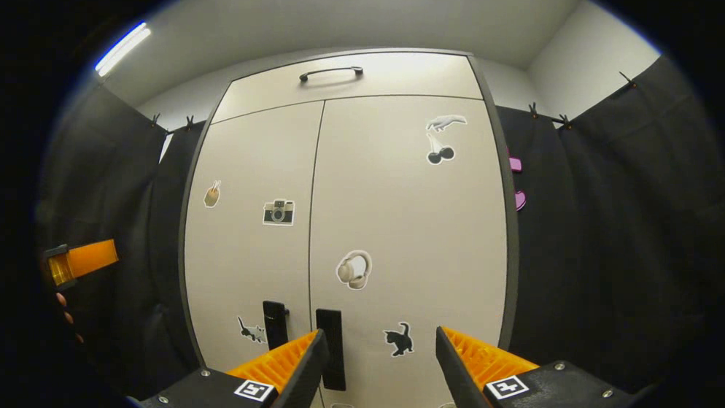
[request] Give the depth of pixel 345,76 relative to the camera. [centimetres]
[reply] Maybe 36.9 cm.
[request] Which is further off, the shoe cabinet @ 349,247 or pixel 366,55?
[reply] I'd go with pixel 366,55.
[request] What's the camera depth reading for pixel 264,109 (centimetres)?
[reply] About 37.7 cm.
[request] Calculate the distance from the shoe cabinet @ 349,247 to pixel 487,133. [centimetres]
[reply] ~27.8 cm
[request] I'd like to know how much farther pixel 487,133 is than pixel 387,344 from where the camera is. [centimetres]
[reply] 5.1 cm behind.
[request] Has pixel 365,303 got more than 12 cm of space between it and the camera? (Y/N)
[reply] Y
